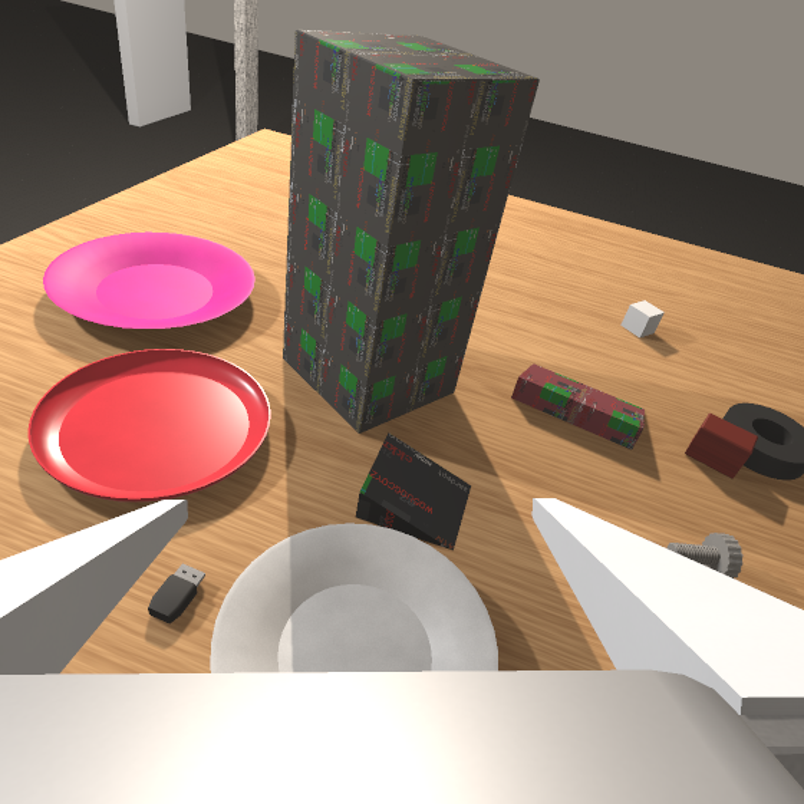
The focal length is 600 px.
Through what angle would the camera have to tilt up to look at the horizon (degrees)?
39°.
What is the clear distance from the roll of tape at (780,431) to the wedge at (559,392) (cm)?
6.1 centimeters.
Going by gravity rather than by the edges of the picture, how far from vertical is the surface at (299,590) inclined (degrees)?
60°.
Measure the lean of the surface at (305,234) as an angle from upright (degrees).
0°.
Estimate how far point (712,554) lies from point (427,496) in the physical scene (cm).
18.2 centimeters.
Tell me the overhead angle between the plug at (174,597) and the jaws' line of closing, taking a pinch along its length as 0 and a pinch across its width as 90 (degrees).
70°.
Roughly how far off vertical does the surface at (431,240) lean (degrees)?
0°.
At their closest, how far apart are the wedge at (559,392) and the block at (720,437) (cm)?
3.8 centimeters.
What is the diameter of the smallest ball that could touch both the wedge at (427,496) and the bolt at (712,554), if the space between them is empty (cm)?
12.9 centimeters.
